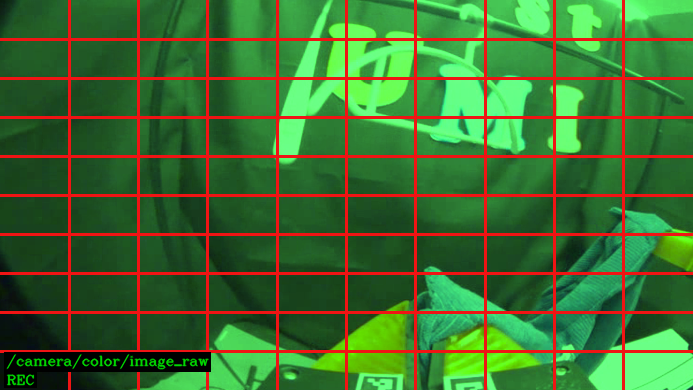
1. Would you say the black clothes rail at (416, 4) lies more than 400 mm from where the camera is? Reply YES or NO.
NO
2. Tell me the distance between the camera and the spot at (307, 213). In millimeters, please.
Somewhere near 995 mm.
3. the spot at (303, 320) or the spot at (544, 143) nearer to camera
The nearer one is the spot at (544, 143).
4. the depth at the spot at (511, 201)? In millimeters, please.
Maybe 977 mm.
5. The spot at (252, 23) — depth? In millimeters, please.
Roughly 855 mm.
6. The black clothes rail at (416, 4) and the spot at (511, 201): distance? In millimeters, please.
That's roughly 924 mm.
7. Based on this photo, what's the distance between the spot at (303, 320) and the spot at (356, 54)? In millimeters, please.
I get 1178 mm.
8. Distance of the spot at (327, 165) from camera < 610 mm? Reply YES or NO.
NO
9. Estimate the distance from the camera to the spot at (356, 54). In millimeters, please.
Around 931 mm.
